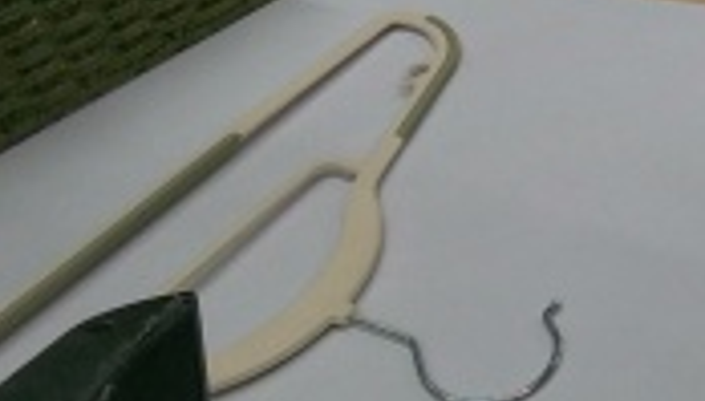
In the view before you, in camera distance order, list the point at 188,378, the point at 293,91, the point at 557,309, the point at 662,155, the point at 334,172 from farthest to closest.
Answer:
the point at 293,91 > the point at 334,172 > the point at 662,155 > the point at 557,309 > the point at 188,378

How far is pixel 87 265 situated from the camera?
1.245 feet

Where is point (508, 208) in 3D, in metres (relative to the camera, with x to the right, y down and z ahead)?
(0.061, 0.003, 0.340)

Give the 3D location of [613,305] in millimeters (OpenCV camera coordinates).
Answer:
(87, 35, 283)

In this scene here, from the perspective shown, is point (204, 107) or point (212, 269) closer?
point (212, 269)

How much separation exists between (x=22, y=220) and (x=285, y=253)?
5.46 inches

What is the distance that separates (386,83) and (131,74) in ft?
0.509

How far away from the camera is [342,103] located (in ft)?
1.455

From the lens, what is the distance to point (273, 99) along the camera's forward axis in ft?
1.487

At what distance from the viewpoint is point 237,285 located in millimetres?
347

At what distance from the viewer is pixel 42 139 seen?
48.9 cm

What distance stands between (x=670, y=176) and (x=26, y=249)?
10.65 inches

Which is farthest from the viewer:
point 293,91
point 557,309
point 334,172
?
point 293,91

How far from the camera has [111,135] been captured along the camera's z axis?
1.551 feet

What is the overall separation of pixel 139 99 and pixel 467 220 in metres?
0.229

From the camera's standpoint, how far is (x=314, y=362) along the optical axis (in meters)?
0.301

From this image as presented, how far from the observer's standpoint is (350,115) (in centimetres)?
43.2

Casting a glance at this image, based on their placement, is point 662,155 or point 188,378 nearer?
point 188,378

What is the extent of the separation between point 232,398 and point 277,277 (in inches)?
2.35

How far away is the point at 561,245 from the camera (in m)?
0.316

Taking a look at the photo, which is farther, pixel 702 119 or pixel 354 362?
pixel 702 119

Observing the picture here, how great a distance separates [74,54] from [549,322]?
31.8 cm

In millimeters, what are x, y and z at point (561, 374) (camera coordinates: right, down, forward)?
(65, 54, 266)
